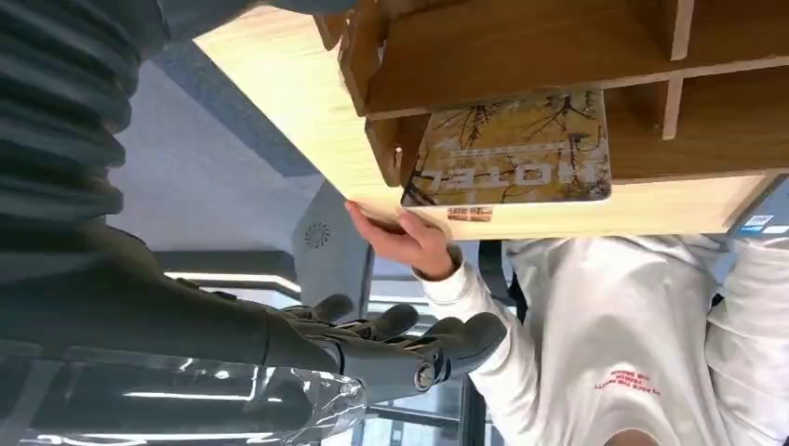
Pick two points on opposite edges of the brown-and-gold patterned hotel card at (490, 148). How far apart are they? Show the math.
Real size ≈ 5.3 cm
Edge pixels: (418, 152), (608, 144)
Size in pixels = √((608 - 418)² + (152 - 144)²) = 190 px
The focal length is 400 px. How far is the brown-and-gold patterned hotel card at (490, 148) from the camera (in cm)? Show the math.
Depth = focal length × real size / size in pixels = 400 × 5.3 / 190 = 11.2 cm
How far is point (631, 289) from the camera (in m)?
0.773
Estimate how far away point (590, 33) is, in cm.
12.7
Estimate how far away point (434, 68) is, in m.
0.146
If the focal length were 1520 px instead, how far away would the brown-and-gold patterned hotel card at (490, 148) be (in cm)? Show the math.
Depth = focal length × real size / size in pixels = 1520 × 5.3 / 190 = 42.4 cm
